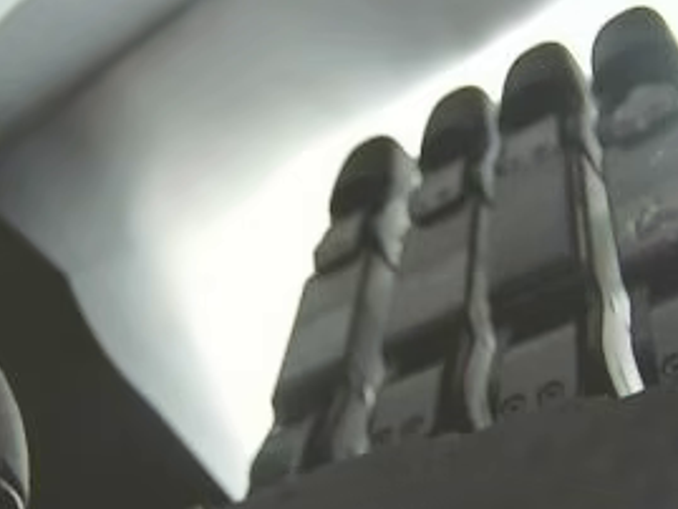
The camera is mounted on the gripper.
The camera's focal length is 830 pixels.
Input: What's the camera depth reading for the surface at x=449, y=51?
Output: Close to 0.436m.
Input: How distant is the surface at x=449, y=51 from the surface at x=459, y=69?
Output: ~0.010m
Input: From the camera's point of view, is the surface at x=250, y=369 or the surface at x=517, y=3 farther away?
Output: The surface at x=250, y=369 is further.
